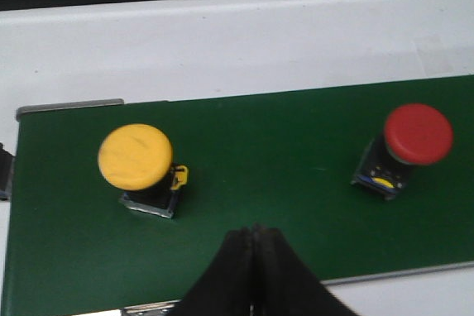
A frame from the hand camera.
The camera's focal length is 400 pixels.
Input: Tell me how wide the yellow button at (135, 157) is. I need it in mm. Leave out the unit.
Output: 39
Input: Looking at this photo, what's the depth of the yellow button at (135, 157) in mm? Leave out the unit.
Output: 227
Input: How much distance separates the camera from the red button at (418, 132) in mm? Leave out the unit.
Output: 235
